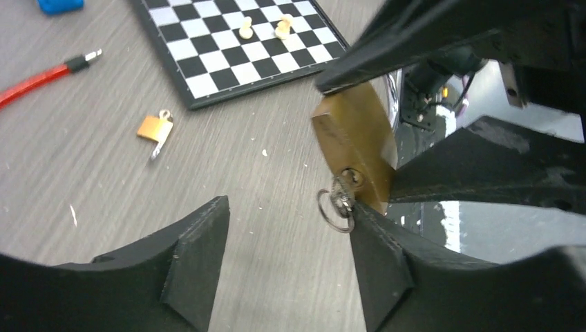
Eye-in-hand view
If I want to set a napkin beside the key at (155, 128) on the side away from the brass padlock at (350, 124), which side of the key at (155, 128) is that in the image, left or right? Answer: left
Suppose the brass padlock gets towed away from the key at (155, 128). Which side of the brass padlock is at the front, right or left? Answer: right
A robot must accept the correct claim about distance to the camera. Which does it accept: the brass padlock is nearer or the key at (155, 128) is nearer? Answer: the brass padlock is nearer
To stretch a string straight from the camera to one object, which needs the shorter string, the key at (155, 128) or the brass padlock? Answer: the brass padlock
